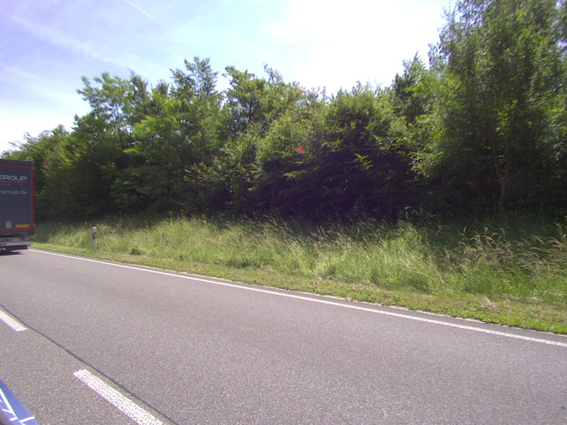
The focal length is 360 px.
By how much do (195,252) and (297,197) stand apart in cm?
551

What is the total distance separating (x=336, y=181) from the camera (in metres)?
14.7

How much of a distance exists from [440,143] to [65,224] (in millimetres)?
33646

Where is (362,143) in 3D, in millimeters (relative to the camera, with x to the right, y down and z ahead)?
(3048, -2582, 13836)

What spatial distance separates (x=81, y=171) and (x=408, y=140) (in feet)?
101

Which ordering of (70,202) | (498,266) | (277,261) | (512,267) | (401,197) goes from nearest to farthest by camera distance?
(498,266)
(512,267)
(277,261)
(401,197)
(70,202)

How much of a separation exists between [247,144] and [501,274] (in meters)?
14.4

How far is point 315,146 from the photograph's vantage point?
15.2 meters

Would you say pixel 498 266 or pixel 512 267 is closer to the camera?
pixel 498 266

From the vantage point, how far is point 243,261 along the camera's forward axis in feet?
35.7

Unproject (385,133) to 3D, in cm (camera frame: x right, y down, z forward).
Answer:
(393, -296, 1375)

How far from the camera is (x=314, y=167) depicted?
14.2 metres

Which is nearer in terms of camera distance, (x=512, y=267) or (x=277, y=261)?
(x=512, y=267)

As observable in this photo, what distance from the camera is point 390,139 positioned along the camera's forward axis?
13.1m

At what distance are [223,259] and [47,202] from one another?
27.4ft

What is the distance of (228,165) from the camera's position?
67.6 feet

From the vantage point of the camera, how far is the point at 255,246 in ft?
40.3

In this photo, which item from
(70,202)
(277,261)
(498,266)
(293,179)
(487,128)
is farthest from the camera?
(70,202)

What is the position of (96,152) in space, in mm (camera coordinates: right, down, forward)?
(-15922, -4945, 30442)

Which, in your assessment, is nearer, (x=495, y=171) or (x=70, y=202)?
(x=495, y=171)

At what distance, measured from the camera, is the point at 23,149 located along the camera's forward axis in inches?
1795

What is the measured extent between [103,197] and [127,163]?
6.30m

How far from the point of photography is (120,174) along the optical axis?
90.3 feet
